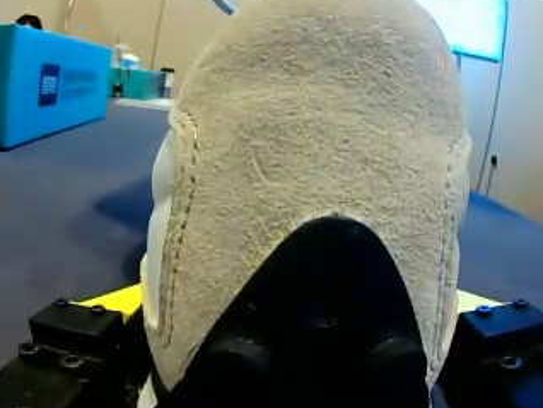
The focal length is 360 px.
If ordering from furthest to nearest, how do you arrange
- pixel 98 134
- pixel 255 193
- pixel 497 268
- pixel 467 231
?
pixel 98 134 → pixel 467 231 → pixel 497 268 → pixel 255 193

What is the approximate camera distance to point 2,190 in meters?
0.233

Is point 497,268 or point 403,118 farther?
point 497,268

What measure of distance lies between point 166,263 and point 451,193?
6.6cm

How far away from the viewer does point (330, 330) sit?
6.4cm

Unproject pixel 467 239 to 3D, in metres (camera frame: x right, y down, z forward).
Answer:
(0.176, 0.038, 0.295)

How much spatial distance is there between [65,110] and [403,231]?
0.544m

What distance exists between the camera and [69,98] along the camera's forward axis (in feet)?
1.563

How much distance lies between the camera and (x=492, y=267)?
0.792ft

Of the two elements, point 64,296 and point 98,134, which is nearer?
point 64,296

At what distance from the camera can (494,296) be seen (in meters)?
0.197

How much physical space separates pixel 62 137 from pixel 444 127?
498 millimetres

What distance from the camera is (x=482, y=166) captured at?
2.157 m

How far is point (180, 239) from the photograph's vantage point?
76 mm

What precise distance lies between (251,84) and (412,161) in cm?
3.9

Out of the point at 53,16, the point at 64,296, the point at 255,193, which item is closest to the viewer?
the point at 255,193

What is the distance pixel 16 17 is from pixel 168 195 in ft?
9.141

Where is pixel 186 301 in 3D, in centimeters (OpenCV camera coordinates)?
(-1.8, 2.1, 7.4)

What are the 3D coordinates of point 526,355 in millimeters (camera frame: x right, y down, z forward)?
(58, 39, 64)

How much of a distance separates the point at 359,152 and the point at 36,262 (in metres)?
0.176

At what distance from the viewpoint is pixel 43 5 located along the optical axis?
6.538ft

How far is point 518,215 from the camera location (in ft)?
1.262

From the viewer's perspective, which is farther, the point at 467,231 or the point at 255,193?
the point at 467,231
